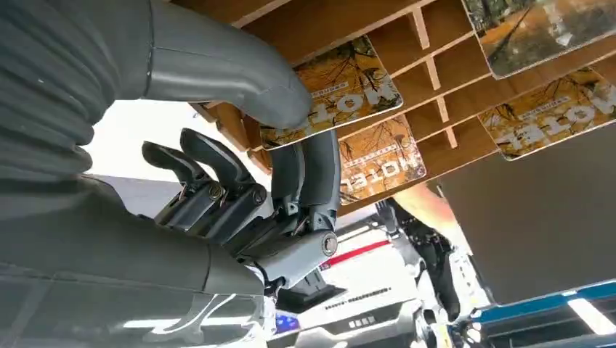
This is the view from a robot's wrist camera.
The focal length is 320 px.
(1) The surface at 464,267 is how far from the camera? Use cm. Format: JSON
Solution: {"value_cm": 187.1}
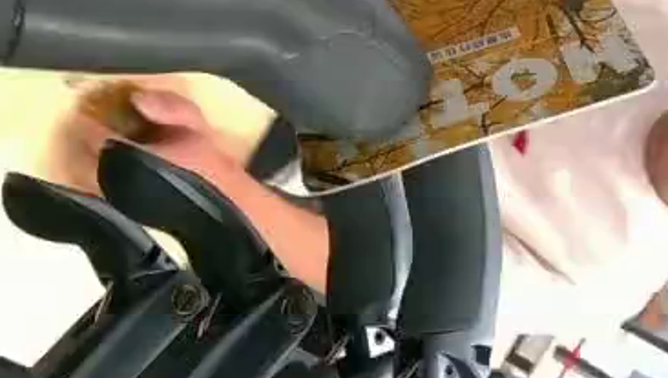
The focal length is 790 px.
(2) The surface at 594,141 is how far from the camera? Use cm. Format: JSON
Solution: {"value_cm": 85.2}
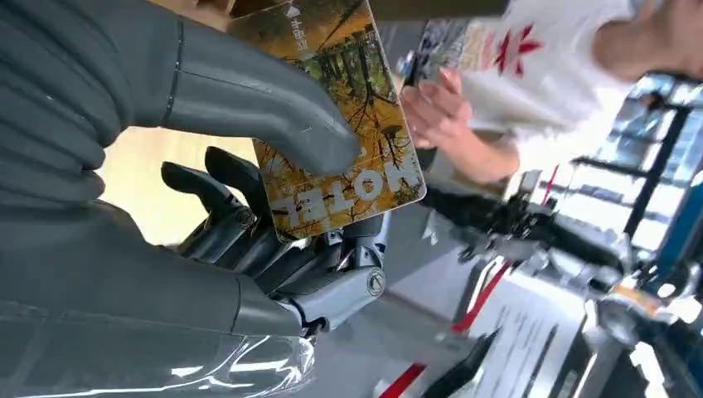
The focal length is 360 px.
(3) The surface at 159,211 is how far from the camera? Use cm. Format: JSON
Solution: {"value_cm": 35.1}
